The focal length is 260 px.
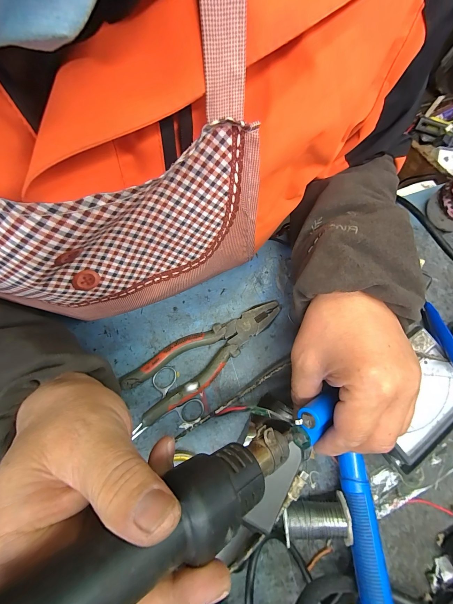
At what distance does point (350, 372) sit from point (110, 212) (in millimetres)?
173

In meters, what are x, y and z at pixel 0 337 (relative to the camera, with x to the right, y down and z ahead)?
(-0.165, 0.026, 0.191)

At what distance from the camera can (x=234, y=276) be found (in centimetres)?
33.2

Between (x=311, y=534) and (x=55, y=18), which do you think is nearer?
(x=55, y=18)

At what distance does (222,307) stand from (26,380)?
0.668ft

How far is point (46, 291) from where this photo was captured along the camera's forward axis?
0.165 m

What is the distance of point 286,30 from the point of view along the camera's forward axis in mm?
124

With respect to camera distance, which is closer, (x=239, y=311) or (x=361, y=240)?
(x=361, y=240)

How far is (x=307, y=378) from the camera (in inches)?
8.20

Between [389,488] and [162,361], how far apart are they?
283 mm

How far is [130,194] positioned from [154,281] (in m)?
0.091

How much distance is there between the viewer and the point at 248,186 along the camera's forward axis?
17.4cm

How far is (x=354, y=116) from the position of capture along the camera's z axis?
179mm

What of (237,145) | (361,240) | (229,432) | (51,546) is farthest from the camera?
(229,432)

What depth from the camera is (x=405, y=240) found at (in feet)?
0.699

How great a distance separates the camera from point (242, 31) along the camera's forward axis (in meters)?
0.117

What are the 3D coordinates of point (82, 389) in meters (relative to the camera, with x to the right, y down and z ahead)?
(-0.087, 0.053, 0.158)

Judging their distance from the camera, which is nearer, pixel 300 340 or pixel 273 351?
pixel 300 340

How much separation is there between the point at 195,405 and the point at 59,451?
0.181 m

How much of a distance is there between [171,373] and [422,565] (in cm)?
33.5

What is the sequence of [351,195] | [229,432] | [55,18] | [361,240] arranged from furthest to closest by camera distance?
1. [229,432]
2. [351,195]
3. [361,240]
4. [55,18]

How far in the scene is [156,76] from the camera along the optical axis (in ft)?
0.385

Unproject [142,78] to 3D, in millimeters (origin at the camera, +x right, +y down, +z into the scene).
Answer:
(-37, -99, 116)
